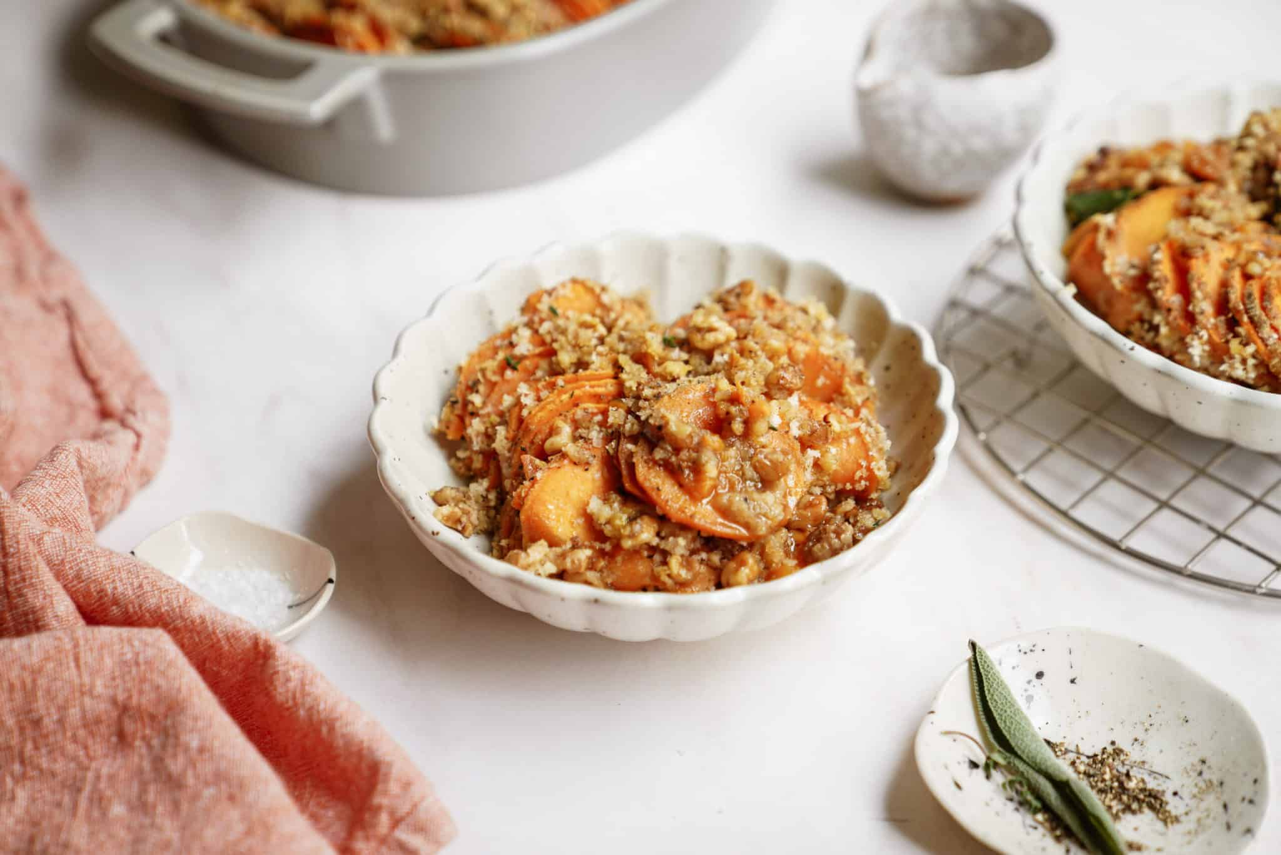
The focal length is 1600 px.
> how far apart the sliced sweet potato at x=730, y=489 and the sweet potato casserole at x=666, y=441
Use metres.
0.022 m
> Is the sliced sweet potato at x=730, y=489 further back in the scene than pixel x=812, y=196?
no
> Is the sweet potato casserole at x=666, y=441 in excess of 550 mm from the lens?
no
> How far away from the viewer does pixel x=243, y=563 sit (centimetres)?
47.8 cm
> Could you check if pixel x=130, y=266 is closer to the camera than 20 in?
no
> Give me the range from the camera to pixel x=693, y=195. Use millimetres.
644 mm
